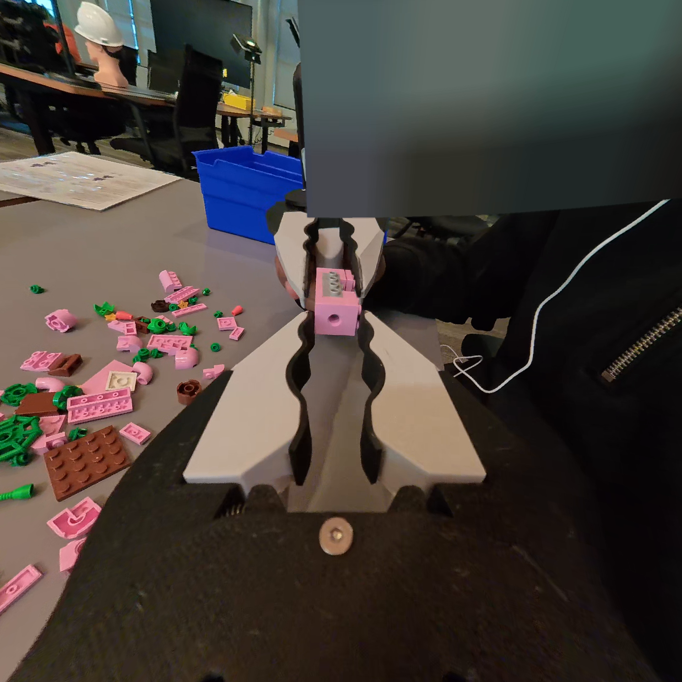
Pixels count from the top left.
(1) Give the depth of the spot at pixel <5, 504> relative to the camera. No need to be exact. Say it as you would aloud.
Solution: Fourteen centimetres
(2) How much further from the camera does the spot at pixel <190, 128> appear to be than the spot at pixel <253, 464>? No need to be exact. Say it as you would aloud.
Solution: One hundred eighty-two centimetres
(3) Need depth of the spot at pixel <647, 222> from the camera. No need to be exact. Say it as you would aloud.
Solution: Sixteen centimetres
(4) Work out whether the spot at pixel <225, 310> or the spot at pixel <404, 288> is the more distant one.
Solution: The spot at pixel <404, 288>
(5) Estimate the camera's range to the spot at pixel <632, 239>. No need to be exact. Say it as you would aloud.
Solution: Seventeen centimetres
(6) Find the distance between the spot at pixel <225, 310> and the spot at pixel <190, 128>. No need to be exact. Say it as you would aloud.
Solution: Two hundred twenty-seven centimetres
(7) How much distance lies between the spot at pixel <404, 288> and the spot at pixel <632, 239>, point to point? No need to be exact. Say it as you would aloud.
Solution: Twenty-two centimetres
